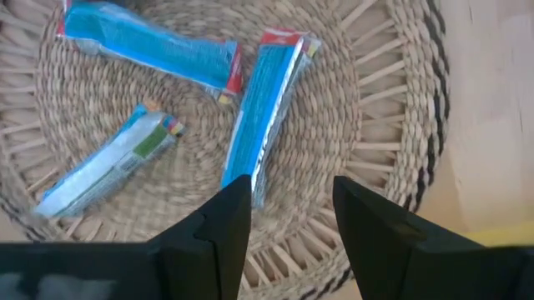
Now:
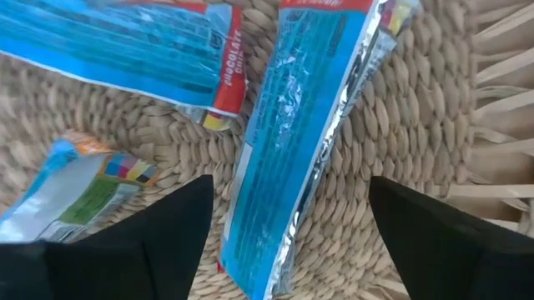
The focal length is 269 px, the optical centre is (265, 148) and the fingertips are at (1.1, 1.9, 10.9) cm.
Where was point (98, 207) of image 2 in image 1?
[154, 146]
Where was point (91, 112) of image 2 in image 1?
[153, 96]
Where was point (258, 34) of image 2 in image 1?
[249, 57]
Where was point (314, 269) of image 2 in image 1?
[279, 201]
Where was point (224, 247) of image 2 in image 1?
[225, 173]
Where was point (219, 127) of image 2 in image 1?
[226, 102]
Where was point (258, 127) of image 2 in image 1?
[246, 101]
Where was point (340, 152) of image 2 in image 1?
[292, 122]
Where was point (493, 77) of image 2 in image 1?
[367, 82]
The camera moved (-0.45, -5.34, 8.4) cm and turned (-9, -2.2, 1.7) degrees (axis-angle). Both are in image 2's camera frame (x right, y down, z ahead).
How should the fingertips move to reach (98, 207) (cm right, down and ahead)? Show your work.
Match in image 1: (154, 146)
Lens distortion: small
Corrected for the turn = (154, 146) rotated by (9, 2.2, -1.7) degrees = (164, 107)
Parallax in y = 107 - 207 = -100 px
Pixels from centre = 107 - 148 = -41 px
Depth = (focal length · move down - pixels from centre · move ahead) / parallax = (269 · (-5.34) - (-41) · 8.4) / (-100) = (-1436.46 - (-344.4)) / (-100) = -1092.06 / (-100) = 10.9 cm
Right of the camera = (x - centre x) · depth / focal length = (98 - 265) · 10.9 / 269 = -6.8 cm
Down from the camera = (y - centre y) · depth / focal length = (207 - 148) · 10.9 / 269 = 2.4 cm
From the fingertips = (right, down, depth) - fingertips = (-6.8, 2.4, 10.9) - (1.1, 1.9, 10.9) = (-7.9, 0.5, 0.0) cm
Would closing now pinch that exact spot? no
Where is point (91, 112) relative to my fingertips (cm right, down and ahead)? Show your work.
Match in image 1: (153, 96)
Lens distortion: small
Corrected for the turn = (153, 96) rotated by (9, 2.2, -1.7) degrees = (158, 55)
Parallax in x = 158 - 91 = 67 px
Pixels from centre = 158 - 265 = -107 px
Depth = (focal length · move right - pixels from centre · move ahead) / parallax = (269 · (-0.45) - (-107) · 8.4) / 67 = (-121.05 - (-898.8)) / 67 = 777.75 / 67 = 11.6 cm
Right of the camera = (x - centre x) · depth / focal length = (91 - 265) · 11.6 / 269 = -7.5 cm
Down from the camera = (y - centre y) · depth / focal length = (112 - 148) · 11.6 / 269 = -1.6 cm
From the fingertips = (right, down, depth) - fingertips = (-7.5, -1.6, 11.6) - (1.1, 1.9, 10.9) = (-8.6, -3.5, 0.7) cm
Would closing now pinch that exact spot? no
